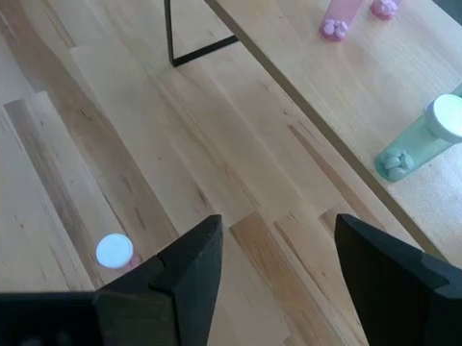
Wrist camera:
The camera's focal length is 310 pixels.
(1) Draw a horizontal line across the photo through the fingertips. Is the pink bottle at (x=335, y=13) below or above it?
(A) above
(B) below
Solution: (A)
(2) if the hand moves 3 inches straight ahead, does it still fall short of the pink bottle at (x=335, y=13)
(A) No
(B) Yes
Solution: (B)
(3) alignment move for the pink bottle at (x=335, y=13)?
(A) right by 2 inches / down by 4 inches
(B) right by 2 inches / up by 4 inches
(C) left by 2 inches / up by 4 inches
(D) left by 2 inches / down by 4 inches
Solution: (B)
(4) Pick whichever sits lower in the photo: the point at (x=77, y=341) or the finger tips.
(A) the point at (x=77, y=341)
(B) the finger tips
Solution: (A)
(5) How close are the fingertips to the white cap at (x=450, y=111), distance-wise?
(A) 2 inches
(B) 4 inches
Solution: (B)
